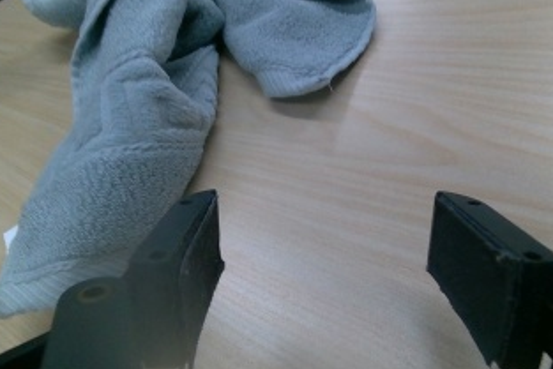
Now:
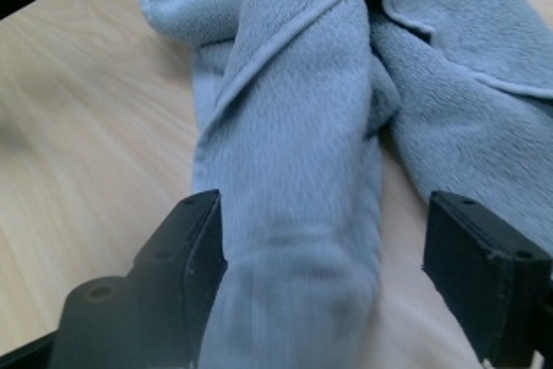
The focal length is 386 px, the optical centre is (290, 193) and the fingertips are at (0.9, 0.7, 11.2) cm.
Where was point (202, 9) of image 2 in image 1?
out of view
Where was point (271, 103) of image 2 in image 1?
[119, 20]
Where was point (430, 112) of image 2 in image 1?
[242, 15]
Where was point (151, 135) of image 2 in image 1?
[48, 99]
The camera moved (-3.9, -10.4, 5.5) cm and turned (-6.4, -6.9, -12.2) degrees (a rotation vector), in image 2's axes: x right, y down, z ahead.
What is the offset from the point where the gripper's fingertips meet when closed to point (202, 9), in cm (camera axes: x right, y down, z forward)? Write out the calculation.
In image 1: out of view, so can't triangulate
Depth ≈ 23.5 cm
Right of the camera = (x - centre x) · depth / focal length = (202 - 290) · 23.5 / 386 = -5.4 cm
Down from the camera = (y - centre y) · depth / focal length = (9 - 193) · 23.5 / 386 = -11.2 cm
Offset = (right, down, depth) - fingertips = (-5.4, -11.2, 23.5) - (0.9, 0.7, 11.2) = (-6.3, -11.9, 12.3) cm
Between the fingers? no
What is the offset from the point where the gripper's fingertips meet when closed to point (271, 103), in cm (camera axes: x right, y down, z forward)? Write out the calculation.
In image 1: (119, 20)
Lens distortion: small
Corrected for the turn = (119, 20) rotated by (6.4, 6.9, 12.2) degrees = (208, -55)
Shift in y = -55 - 103 = -158 px
Pixels from centre = -55 - 193 = -248 px
Depth = (focal length · move down - pixels from centre · move ahead) / shift = (386 · (-10.4) - (-248) · 5.5) / (-158) = (-4014.4 - (-1364)) / (-158) = -2650.4 / (-158) = 16.8 cm
Right of the camera = (x - centre x) · depth / focal length = (271 - 290) · 16.8 / 386 = -0.8 cm
Down from the camera = (y - centre y) · depth / focal length = (103 - 193) · 16.8 / 386 = -3.9 cm
Offset = (right, down, depth) - fingertips = (-0.8, -3.9, 16.8) - (0.9, 0.7, 11.2) = (-1.7, -4.6, 5.6) cm
Between the fingers? no
